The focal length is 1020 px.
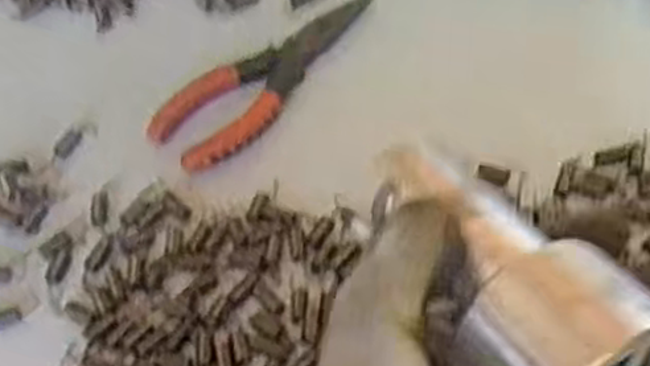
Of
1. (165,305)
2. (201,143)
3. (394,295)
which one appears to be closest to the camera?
(394,295)

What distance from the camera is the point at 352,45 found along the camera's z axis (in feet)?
1.925

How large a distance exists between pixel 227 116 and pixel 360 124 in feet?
0.232

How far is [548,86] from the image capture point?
589 mm

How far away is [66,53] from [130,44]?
0.117 feet

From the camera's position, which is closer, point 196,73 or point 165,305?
point 165,305

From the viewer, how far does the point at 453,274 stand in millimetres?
238

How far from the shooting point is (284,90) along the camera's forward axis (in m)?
0.560

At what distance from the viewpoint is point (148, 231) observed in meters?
0.516

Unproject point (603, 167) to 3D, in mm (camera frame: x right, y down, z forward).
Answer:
(143, -8, 519)

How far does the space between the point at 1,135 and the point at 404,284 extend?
38.7 centimetres

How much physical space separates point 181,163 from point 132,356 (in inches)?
4.46

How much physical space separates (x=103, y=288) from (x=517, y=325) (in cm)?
31.4

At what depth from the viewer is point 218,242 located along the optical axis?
20.00 inches

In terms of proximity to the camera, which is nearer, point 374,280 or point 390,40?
point 374,280

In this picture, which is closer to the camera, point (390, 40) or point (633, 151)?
point (633, 151)

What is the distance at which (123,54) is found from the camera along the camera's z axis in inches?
23.56

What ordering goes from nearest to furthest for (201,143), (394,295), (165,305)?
(394,295)
(165,305)
(201,143)

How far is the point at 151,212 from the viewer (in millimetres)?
523

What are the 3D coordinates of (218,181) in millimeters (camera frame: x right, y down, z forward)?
(-54, 0, 532)

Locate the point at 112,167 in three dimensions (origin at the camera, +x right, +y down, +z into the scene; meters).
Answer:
(-0.110, -0.008, 0.544)

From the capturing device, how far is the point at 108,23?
24.12 inches

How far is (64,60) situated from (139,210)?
0.122 metres
